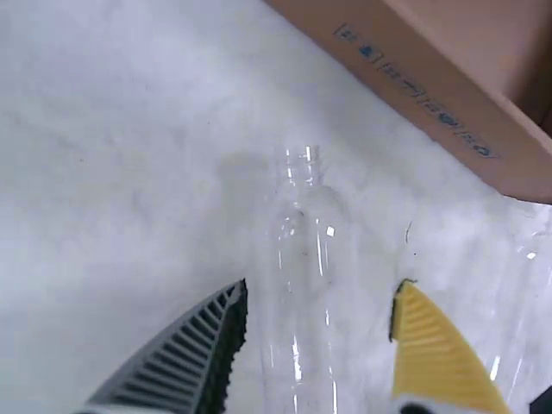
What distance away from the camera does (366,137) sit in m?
0.18

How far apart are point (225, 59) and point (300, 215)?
72mm

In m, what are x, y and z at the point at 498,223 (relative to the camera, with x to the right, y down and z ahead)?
(0.117, 0.008, 0.207)

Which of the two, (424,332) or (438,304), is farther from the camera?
(438,304)

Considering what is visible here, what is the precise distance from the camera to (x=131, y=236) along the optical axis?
15.7 centimetres

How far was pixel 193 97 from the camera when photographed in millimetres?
156

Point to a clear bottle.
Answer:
[307, 259]

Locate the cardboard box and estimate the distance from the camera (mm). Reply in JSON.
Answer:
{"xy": [449, 78], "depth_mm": 132}

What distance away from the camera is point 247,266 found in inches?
6.73

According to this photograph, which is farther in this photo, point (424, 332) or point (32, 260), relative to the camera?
point (32, 260)

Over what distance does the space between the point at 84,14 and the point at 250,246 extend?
10.8 centimetres

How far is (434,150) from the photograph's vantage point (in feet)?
0.63

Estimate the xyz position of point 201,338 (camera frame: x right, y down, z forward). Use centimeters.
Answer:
(-1.9, 3.2, 9.6)

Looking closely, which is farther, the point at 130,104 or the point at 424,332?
the point at 130,104

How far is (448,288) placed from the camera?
20.5 centimetres

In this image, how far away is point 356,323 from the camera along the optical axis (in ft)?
0.62

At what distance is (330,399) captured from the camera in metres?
0.19

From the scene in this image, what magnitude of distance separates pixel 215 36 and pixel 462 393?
144 mm

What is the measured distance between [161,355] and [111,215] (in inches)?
3.23
